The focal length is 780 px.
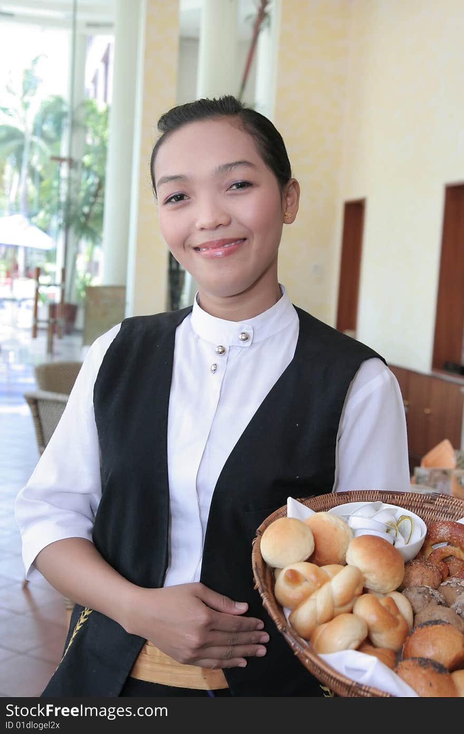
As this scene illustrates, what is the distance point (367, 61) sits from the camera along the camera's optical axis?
25.8ft

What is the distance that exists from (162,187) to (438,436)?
488 centimetres

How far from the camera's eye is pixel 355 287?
8.50 metres

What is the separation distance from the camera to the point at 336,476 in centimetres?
122

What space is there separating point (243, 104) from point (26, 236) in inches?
280

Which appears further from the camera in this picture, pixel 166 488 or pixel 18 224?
pixel 18 224

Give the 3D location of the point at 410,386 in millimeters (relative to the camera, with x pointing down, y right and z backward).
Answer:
(152, 1410, -6184)

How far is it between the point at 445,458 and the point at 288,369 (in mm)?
2134

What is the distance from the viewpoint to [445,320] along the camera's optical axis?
6.30 metres

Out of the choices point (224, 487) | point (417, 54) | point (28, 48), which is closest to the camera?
point (224, 487)

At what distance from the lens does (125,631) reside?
1132 millimetres

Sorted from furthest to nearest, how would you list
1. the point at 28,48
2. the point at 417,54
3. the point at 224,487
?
the point at 28,48 → the point at 417,54 → the point at 224,487

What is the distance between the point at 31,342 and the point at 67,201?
150cm

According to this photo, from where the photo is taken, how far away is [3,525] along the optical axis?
4410 mm

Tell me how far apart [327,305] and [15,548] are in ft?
17.6

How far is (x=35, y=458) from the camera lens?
600 cm

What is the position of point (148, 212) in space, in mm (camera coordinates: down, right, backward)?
(-1514, -820, -7684)

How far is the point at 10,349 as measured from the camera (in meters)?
8.29

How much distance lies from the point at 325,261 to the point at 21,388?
355 cm

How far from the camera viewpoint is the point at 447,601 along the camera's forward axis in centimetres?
92

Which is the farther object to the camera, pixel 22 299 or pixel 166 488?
pixel 22 299

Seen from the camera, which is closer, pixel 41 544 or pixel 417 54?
pixel 41 544
